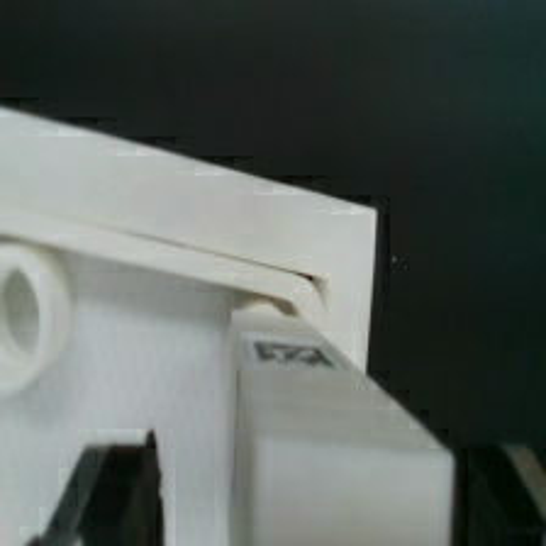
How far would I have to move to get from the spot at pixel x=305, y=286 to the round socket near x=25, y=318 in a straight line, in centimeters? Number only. 12.4
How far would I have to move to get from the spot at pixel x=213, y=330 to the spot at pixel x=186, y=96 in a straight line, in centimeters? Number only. 6.4
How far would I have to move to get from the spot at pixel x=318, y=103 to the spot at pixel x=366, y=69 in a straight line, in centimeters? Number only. 2.8
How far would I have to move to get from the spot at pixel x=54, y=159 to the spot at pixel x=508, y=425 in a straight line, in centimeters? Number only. 23.6
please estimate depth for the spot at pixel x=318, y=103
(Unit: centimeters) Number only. 19.3
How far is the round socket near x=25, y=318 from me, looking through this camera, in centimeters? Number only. 17.1
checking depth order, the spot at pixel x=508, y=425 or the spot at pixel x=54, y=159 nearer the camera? spot at pixel x=54, y=159
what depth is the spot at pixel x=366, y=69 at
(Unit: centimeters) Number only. 19.7
